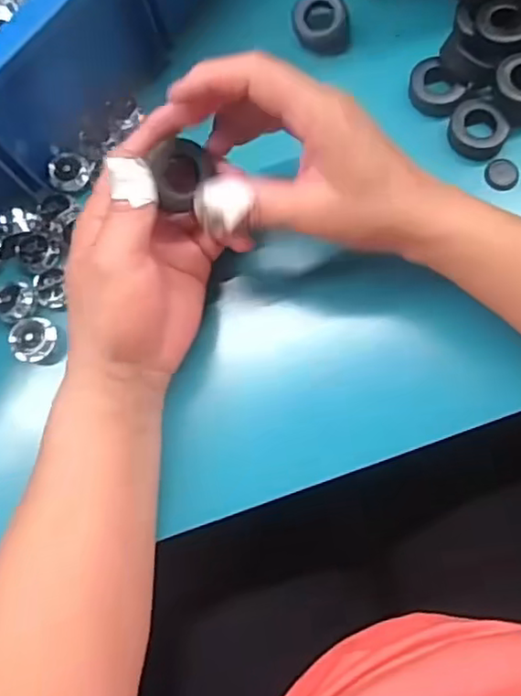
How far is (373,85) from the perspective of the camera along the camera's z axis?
15.94 inches

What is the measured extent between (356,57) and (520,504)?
0.370 meters

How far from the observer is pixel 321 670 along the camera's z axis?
47.4 centimetres

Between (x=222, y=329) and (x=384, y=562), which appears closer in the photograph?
(x=222, y=329)

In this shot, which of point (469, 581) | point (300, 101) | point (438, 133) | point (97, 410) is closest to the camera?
point (300, 101)

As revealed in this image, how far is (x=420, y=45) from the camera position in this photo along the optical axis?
0.397 m

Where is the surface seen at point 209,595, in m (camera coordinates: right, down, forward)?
(-0.040, 0.210, 0.574)

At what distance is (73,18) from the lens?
32.6cm

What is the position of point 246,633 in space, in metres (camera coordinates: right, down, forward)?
(-0.008, 0.239, 0.565)

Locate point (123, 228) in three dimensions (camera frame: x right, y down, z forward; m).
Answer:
(-0.064, -0.058, 0.296)

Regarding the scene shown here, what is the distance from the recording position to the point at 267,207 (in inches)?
11.64

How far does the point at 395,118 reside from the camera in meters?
0.406

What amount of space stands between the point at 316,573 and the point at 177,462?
0.251 m

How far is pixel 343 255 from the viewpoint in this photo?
0.373 meters

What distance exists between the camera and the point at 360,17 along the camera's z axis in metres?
0.410

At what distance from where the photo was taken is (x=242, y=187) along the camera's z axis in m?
0.296

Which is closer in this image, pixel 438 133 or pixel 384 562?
pixel 438 133

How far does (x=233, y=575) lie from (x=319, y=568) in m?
0.076

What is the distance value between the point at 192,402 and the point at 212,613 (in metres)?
0.264

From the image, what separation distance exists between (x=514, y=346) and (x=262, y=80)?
0.194 m

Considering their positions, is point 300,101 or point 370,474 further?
point 370,474

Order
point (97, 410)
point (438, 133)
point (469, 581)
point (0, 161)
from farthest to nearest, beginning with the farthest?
point (469, 581) → point (438, 133) → point (0, 161) → point (97, 410)

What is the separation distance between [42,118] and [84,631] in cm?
27.0
